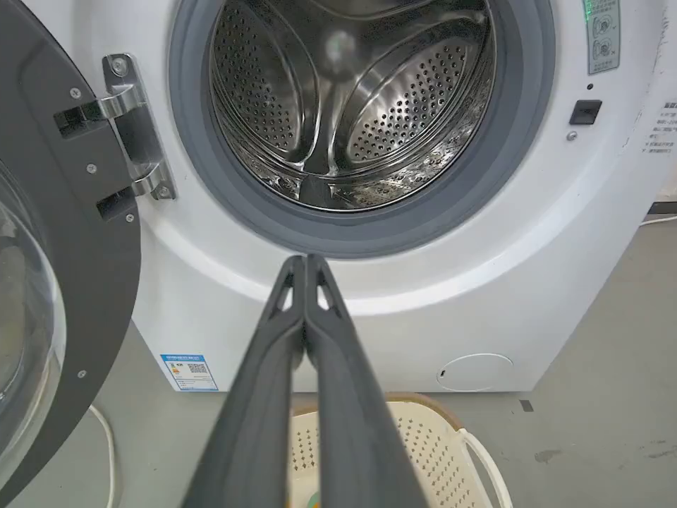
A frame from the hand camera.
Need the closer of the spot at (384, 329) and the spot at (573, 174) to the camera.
spot at (573, 174)
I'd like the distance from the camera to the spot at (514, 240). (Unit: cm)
40.4
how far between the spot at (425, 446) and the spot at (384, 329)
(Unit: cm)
17.1
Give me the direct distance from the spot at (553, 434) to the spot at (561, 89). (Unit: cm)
52.5
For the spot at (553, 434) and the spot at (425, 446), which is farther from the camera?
spot at (553, 434)
